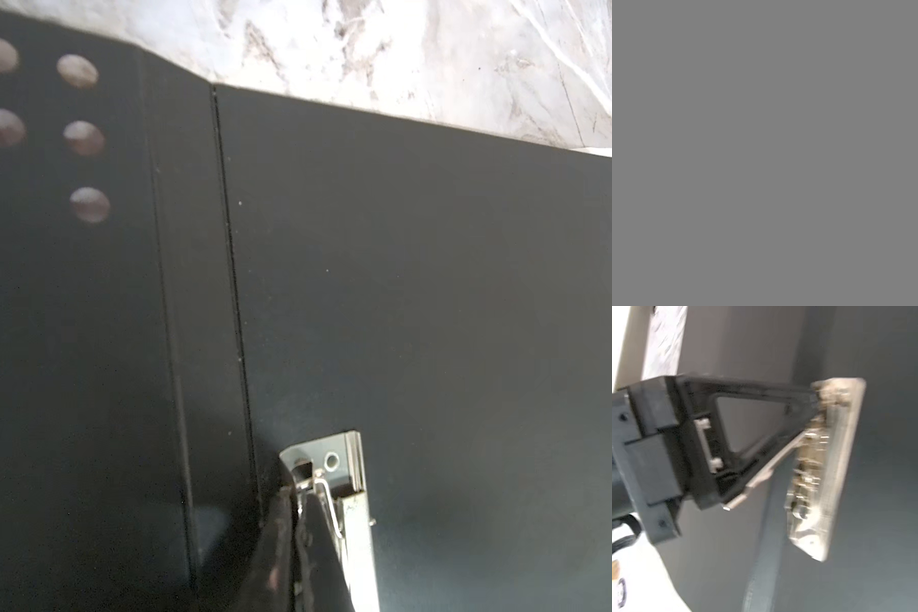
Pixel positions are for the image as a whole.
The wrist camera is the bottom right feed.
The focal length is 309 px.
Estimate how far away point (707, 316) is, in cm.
32.9
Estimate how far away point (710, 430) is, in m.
0.169
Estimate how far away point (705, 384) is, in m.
0.155
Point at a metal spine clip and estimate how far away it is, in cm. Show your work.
Location: (826, 465)
Edges: (802, 550), (840, 378)
Size in pixels = √((840 − 802)² + (550 − 378)²) = 176 px
Physical size ≈ 10.0 cm
Depth = focal length × physical size / size in pixels = 309 × 10.0 / 176 = 17.6 cm
